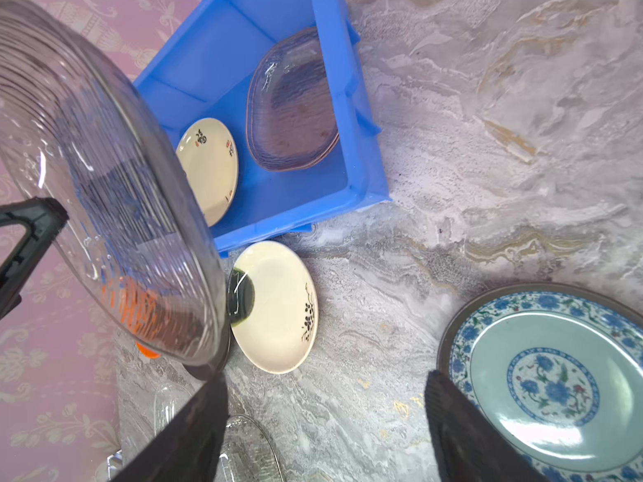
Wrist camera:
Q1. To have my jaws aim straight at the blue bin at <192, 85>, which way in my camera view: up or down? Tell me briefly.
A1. Needs to go up.

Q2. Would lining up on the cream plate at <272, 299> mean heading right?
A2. nope

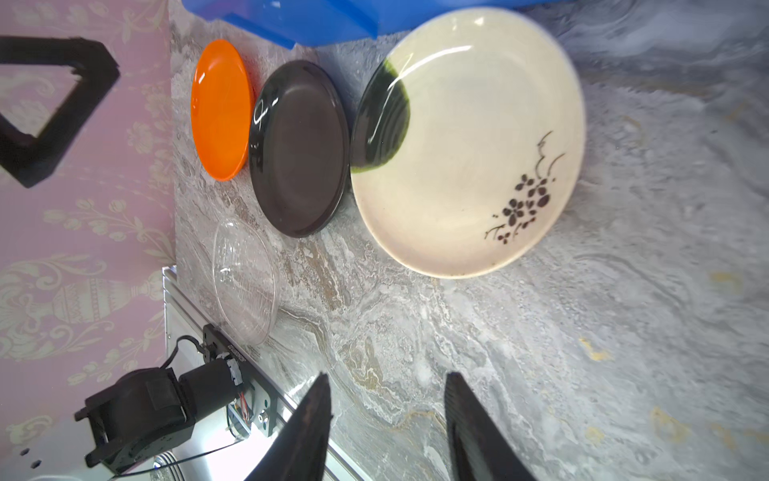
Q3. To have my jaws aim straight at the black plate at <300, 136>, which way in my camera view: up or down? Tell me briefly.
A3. Needs to go up.

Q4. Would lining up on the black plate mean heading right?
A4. nope

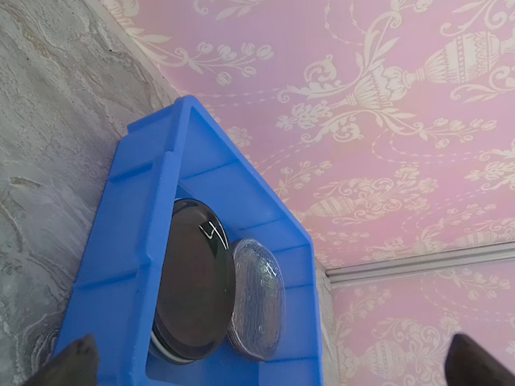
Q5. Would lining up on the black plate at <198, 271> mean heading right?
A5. nope

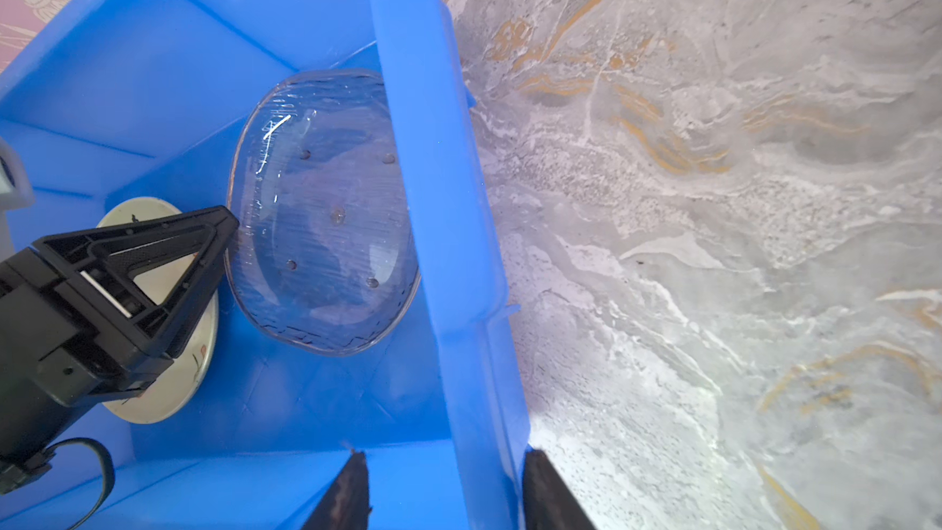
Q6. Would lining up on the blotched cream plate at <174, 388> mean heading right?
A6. nope

